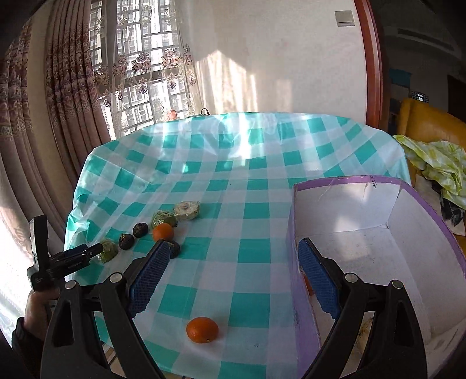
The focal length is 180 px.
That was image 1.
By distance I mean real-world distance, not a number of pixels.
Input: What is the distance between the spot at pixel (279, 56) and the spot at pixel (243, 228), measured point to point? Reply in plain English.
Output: The spot at pixel (243, 228) lies at a distance from the spot at pixel (279, 56) of about 96.4 centimetres.
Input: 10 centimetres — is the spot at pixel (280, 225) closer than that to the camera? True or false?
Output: False.
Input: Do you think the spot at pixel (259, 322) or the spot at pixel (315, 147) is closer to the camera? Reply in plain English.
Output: Of the spot at pixel (259, 322) and the spot at pixel (315, 147), nearest the camera position is the spot at pixel (259, 322).
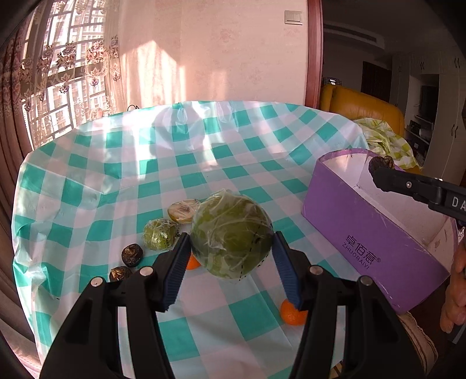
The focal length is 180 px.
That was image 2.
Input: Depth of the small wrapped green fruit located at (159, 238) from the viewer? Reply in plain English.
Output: In this image, the depth of the small wrapped green fruit located at (159, 238) is roughly 25.1 centimetres.
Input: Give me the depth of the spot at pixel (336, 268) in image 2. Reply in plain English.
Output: In camera coordinates, the spot at pixel (336, 268) in image 2 has a depth of 23.2 centimetres.
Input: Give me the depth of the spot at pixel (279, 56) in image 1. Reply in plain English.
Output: The range from the camera to the spot at pixel (279, 56) in image 1 is 77.0 centimetres.
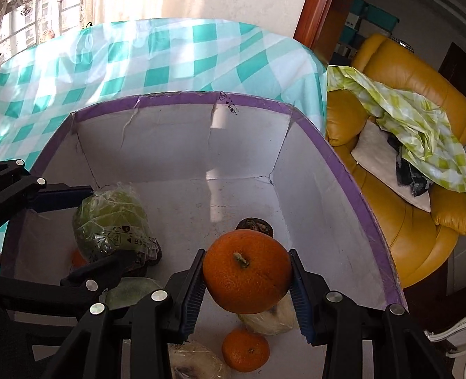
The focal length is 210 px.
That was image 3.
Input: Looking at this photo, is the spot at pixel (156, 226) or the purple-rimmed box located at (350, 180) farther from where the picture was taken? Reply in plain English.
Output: Between the spot at pixel (156, 226) and the purple-rimmed box located at (350, 180), the one lying at greater depth is the spot at pixel (156, 226).
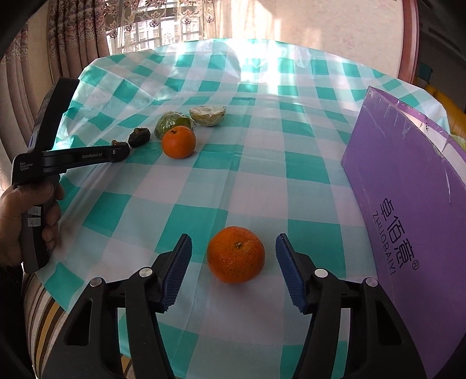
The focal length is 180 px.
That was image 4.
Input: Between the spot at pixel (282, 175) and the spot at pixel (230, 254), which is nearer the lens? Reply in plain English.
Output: Of the spot at pixel (230, 254) and the spot at pixel (282, 175), the shallower in depth is the spot at pixel (230, 254).
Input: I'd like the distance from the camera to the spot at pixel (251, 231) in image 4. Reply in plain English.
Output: The distance from the camera to the spot at pixel (251, 231) in image 4 is 15.5 centimetres.
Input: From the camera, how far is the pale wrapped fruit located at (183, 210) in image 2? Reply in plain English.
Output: The camera depth at the pale wrapped fruit located at (183, 210) in image 2 is 29.8 centimetres.
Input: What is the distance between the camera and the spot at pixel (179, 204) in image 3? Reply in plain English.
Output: Relative to the camera, the spot at pixel (179, 204) in image 3 sits at a depth of 24.9 centimetres.
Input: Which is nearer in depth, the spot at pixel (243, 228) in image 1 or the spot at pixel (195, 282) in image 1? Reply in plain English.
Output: From the camera's viewpoint, the closer of the spot at pixel (243, 228) in image 1 and the spot at pixel (195, 282) in image 1 is the spot at pixel (195, 282) in image 1.
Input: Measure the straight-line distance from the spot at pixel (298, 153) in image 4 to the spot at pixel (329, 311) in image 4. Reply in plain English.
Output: The spot at pixel (298, 153) in image 4 and the spot at pixel (329, 311) in image 4 are 21.5 centimetres apart.
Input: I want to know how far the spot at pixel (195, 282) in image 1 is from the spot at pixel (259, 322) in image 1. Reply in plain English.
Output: In the real scene, the spot at pixel (195, 282) in image 1 and the spot at pixel (259, 322) in image 1 are separated by 12.0 centimetres, point to point.
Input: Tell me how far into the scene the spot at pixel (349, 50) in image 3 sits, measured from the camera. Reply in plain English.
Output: The z-distance from the camera to the spot at pixel (349, 50) in image 3 is 265.7 centimetres.
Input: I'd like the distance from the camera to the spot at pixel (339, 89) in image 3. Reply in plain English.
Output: The camera is separated from the spot at pixel (339, 89) in image 3 by 78.9 centimetres.
